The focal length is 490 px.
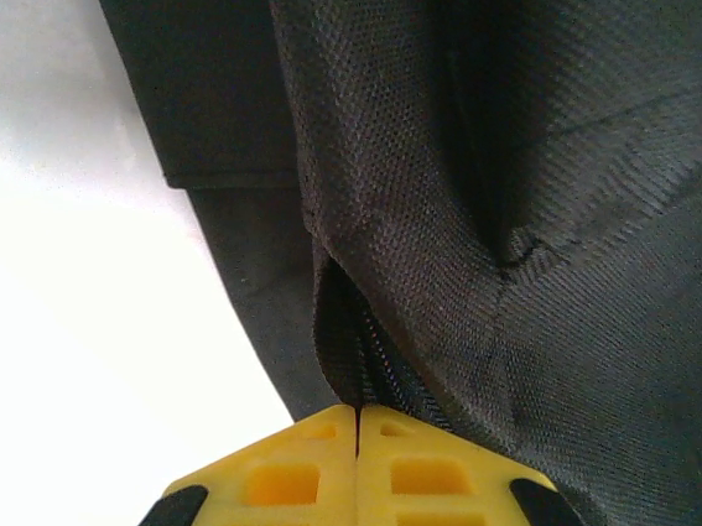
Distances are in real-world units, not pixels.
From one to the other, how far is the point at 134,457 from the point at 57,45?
152 mm

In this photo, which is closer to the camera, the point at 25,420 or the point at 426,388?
the point at 426,388

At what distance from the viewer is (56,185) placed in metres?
0.16

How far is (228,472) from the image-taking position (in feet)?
0.22

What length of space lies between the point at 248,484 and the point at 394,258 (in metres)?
0.04

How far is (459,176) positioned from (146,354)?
0.489 ft

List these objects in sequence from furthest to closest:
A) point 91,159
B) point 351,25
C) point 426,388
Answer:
point 91,159 → point 426,388 → point 351,25

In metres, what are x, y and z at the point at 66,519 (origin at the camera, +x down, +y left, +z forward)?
(0.098, 0.109, 0.187)

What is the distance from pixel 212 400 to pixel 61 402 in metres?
0.06

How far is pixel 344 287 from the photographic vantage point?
8.4 cm

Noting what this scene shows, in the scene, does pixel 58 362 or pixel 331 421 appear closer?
pixel 331 421

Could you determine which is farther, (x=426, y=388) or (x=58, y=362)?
(x=58, y=362)

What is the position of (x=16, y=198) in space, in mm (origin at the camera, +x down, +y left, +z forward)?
(-20, 106, 152)

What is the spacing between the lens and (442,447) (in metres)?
0.07

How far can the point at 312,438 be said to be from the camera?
0.08m

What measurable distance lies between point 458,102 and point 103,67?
12.7cm

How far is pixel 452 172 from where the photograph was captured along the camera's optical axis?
82 mm

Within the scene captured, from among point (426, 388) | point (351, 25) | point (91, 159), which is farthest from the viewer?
point (91, 159)

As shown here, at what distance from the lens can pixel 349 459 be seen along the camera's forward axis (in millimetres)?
71

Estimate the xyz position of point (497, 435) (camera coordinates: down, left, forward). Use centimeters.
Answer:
(3.4, -2.9, 9.8)

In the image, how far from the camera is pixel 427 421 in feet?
0.30

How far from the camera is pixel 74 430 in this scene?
18.0cm
